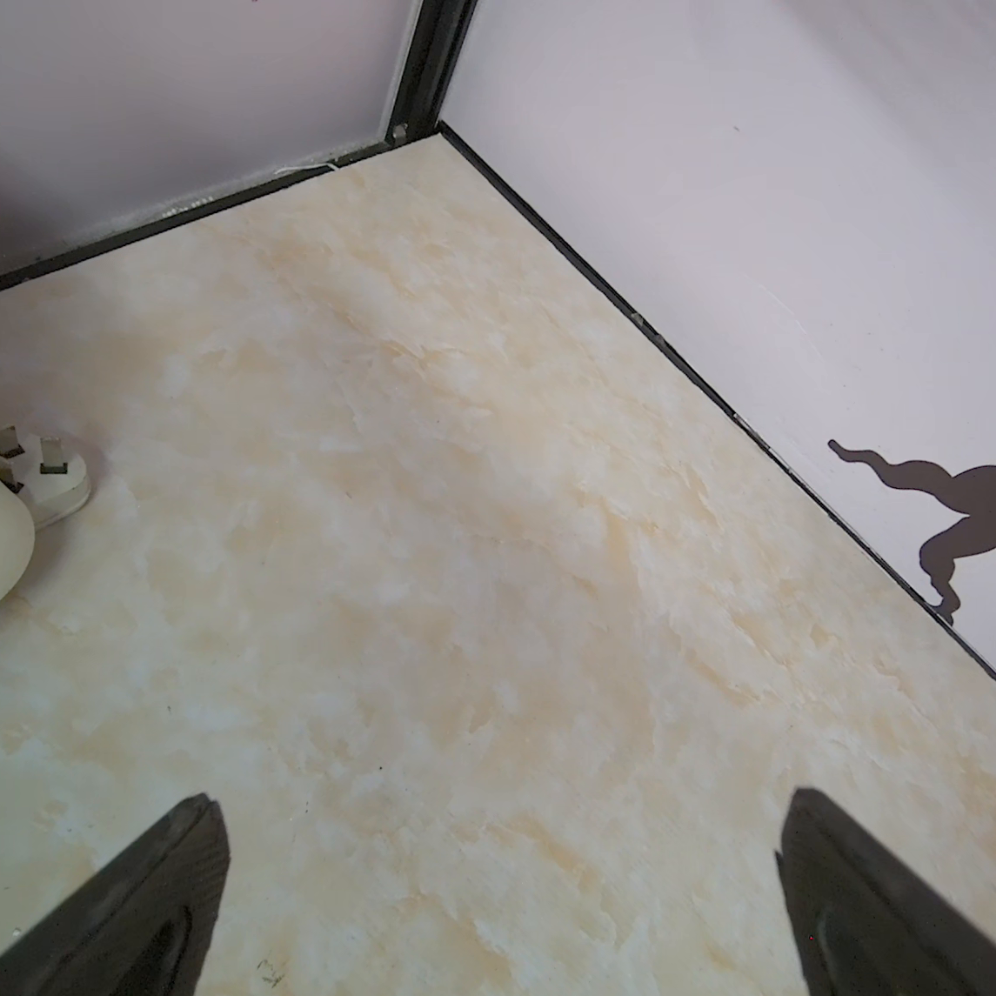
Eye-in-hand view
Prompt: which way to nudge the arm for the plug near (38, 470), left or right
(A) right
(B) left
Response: B

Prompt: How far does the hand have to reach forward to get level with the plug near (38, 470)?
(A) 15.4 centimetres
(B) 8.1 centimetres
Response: A

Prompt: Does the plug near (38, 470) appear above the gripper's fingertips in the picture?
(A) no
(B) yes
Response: B

